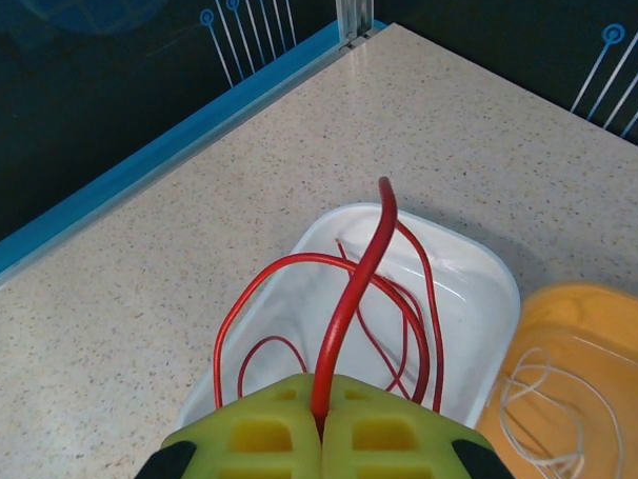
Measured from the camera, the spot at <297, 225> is 41 cm away.
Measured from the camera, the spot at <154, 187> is 46 cm away.
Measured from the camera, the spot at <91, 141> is 46 cm away.
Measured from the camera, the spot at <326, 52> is 60 cm away.
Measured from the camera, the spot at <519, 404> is 30 cm away.
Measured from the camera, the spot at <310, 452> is 6 cm away.
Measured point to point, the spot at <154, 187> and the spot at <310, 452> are 45 cm apart.
